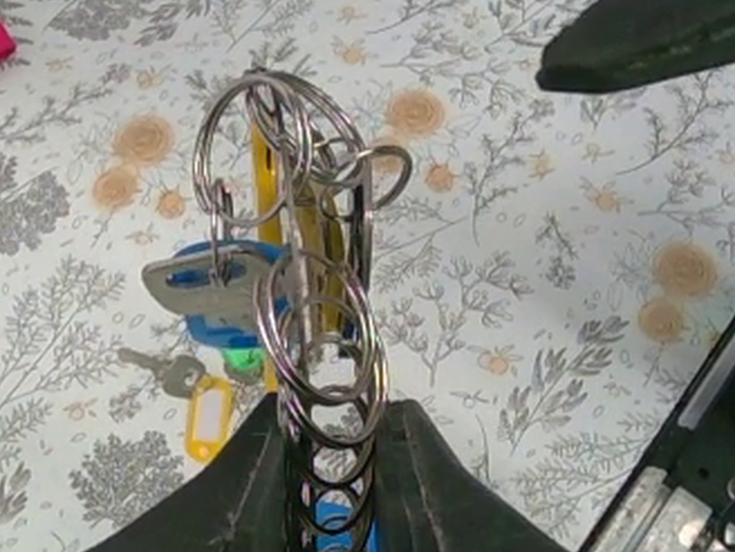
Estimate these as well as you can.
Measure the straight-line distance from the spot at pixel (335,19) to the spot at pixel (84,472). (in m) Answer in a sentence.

The real-world distance between the spot at pixel (335,19) and the spot at pixel (84,472) is approximately 0.362 m.

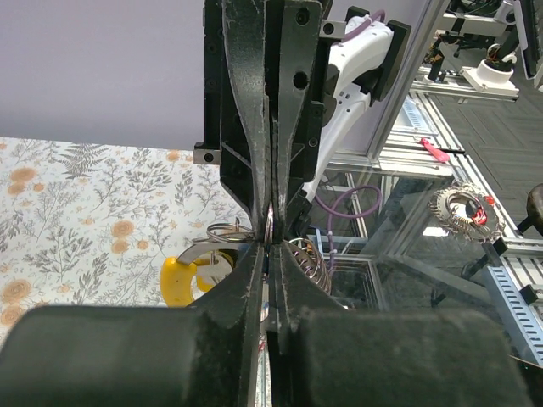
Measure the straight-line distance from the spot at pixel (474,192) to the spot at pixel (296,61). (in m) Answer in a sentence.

The real-world distance between the spot at pixel (474,192) and the spot at pixel (296,61) is approximately 0.788 m.

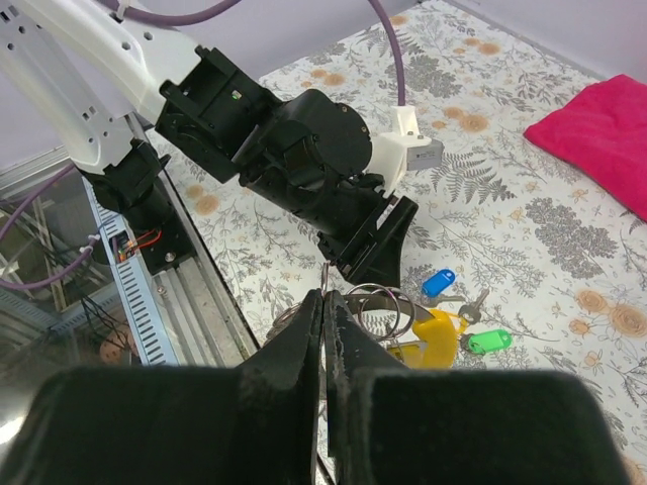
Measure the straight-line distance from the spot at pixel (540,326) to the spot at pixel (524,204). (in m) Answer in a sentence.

The real-world distance between the spot at pixel (540,326) and the spot at pixel (524,204) is approximately 0.181 m.

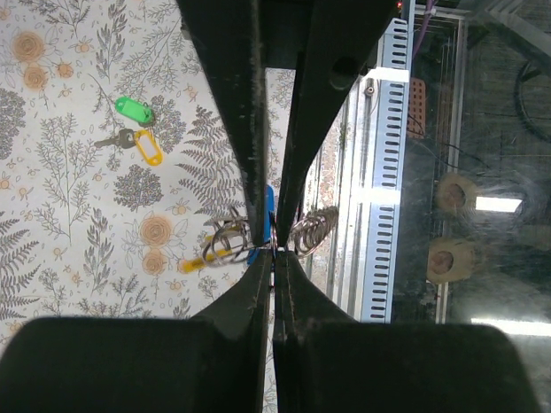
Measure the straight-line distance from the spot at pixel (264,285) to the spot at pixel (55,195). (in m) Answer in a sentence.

The real-world distance between the spot at pixel (264,285) and the spot at pixel (55,195) is approximately 0.443 m.

